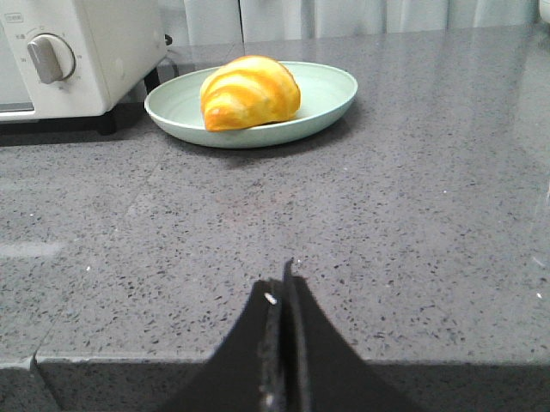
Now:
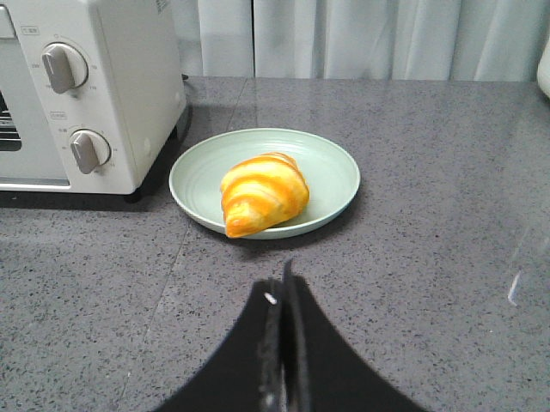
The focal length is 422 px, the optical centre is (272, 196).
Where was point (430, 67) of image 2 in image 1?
[426, 16]
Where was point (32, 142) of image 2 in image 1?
out of view
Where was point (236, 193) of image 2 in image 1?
[216, 87]
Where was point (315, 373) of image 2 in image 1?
on the gripper
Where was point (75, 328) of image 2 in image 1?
[29, 234]
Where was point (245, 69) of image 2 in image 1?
[233, 38]
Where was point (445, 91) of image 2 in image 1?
[444, 36]
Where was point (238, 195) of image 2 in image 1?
[218, 87]
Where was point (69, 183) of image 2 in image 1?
[33, 107]
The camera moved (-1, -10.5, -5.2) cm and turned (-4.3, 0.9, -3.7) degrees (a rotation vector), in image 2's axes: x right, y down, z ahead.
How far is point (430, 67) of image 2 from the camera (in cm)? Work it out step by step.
In image 1: (426, 16)
Lens distortion: small
Corrected for the turn = (426, 16) rotated by (4.3, -0.9, 3.7) degrees = (436, -11)
Disparity in y = -11 − 67 = -78 px
Pixels from centre = -11 − 196 = -207 px
Depth = (focal length × move down − pixels from centre × move ahead) ÷ disparity = (422 × (-10.5) − (-207) × (-5.2)) ÷ (-78) = (-4431 − 1076.4) ÷ (-78) = -5507.4 ÷ (-78) = 70.6 cm
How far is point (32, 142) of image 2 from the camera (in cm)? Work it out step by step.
In image 1: out of view, so can't triangulate
Depth by eye ≈ 38.7 cm
